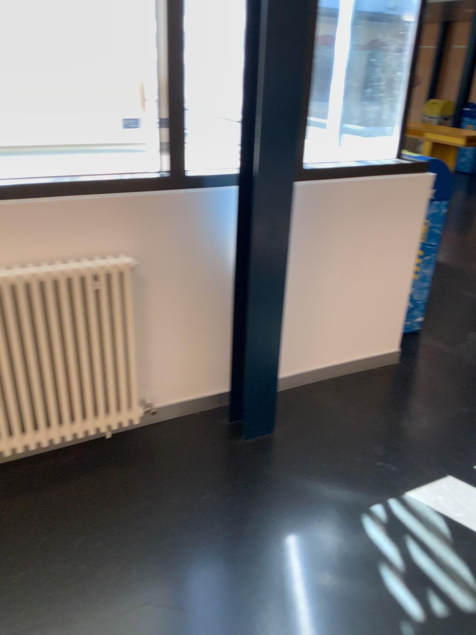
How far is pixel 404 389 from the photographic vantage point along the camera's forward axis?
9.11 ft

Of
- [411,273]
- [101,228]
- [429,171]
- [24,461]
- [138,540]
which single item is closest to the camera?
[138,540]

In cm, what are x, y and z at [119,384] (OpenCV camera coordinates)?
(-49, 31, 219)

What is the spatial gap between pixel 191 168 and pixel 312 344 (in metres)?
1.17

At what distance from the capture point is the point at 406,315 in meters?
3.37

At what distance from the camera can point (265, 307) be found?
212 cm

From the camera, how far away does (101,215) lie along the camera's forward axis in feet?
6.47

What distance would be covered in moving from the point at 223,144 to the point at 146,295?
2.24ft

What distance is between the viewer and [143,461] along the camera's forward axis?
220cm

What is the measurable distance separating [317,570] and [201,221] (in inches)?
53.5

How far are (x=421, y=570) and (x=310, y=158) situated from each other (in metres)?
1.68

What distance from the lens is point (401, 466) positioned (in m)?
2.22

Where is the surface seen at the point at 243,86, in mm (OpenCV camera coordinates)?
(20, -744, 1748)

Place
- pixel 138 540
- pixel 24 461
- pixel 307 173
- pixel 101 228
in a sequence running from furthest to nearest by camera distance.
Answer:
pixel 307 173 → pixel 24 461 → pixel 101 228 → pixel 138 540

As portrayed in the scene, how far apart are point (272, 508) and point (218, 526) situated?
220mm

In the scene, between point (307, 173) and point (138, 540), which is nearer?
point (138, 540)

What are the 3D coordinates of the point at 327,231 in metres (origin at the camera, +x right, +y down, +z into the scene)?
(0.43, -0.38, 2.51)

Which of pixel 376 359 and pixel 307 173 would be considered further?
pixel 376 359

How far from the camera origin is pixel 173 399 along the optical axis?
247 centimetres

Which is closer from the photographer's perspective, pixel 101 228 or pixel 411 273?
pixel 101 228

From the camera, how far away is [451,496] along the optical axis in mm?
2088

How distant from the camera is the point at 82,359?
2.07 m

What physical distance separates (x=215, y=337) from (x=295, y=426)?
563 millimetres
